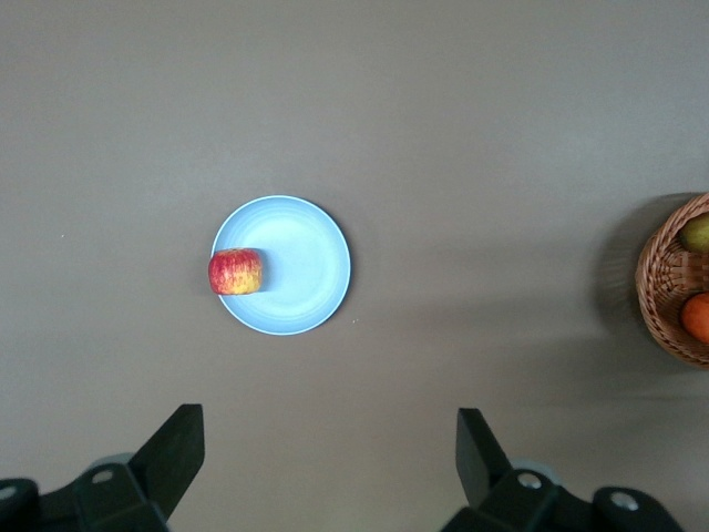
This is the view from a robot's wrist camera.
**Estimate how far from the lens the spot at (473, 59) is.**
around 22.8 in

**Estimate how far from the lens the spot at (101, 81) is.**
around 23.9 in

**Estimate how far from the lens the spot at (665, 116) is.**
around 22.8 in

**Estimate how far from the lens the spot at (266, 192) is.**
around 24.4 in

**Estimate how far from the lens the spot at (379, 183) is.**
around 24.0 in

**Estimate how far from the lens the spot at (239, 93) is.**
around 23.7 in

